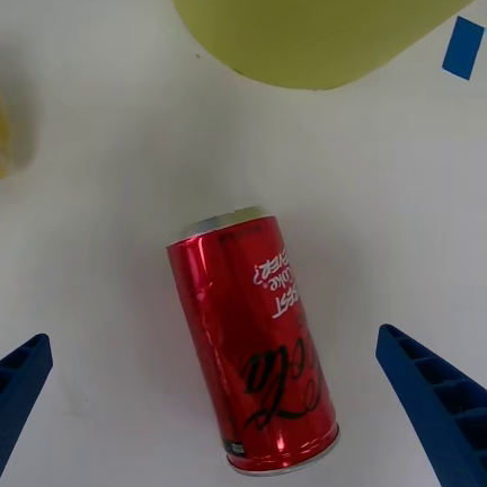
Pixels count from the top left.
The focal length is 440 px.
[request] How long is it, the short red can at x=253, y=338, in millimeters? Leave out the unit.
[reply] 104
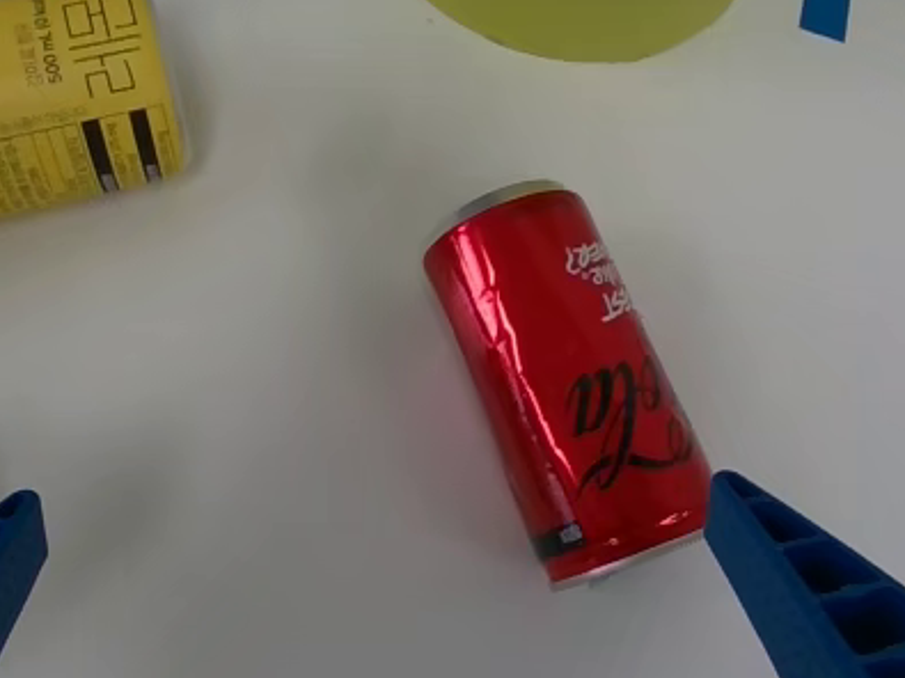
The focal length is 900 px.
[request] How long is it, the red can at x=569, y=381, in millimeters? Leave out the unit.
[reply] 102
